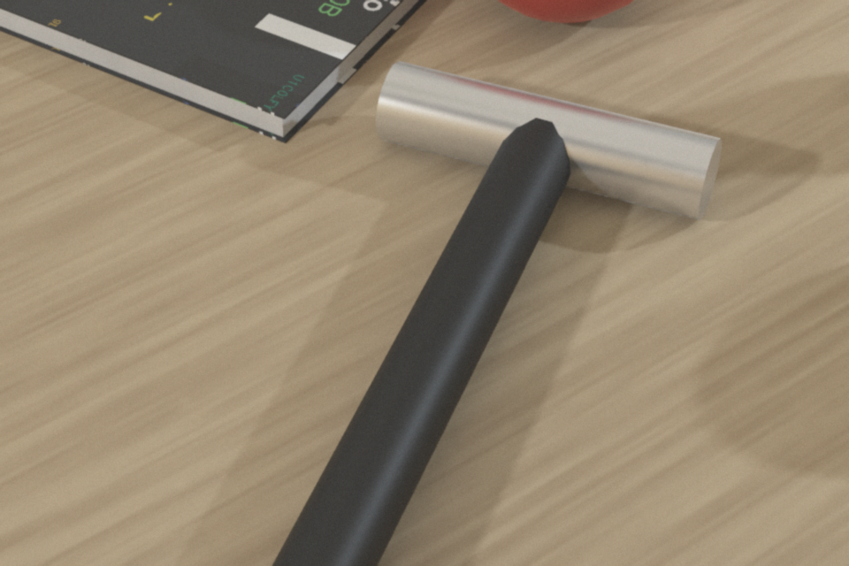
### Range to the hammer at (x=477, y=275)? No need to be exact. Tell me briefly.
Estimated at 586 millimetres.

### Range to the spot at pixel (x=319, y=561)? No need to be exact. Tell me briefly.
Estimated at 509 millimetres.

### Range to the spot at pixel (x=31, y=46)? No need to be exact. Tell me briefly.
Estimated at 704 millimetres.

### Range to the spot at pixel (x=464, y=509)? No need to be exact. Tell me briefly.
Estimated at 554 millimetres.

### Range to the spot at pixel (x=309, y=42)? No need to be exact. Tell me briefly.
Estimated at 687 millimetres.

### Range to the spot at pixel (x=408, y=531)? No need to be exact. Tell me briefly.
Estimated at 548 millimetres.

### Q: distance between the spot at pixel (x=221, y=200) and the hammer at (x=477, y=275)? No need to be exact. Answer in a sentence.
The distance is about 104 millimetres.

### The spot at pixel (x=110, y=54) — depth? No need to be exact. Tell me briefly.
Roughly 688 millimetres.

